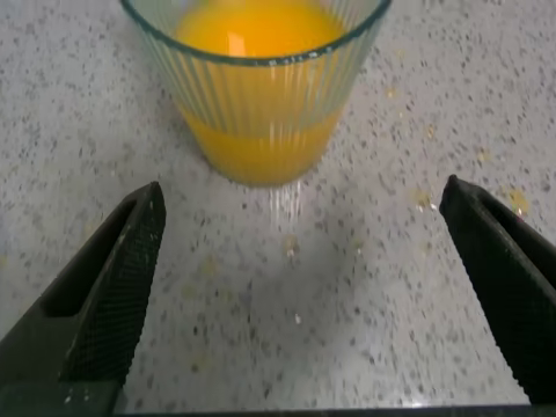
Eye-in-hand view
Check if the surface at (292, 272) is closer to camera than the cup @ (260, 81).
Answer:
no
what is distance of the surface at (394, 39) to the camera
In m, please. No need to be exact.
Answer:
about 0.23 m
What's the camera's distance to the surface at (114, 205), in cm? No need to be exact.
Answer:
about 19 cm
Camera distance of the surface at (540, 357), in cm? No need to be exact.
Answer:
about 8 cm
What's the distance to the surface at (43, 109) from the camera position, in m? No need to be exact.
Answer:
about 0.21 m
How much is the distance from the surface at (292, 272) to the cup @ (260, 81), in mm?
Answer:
about 106 mm
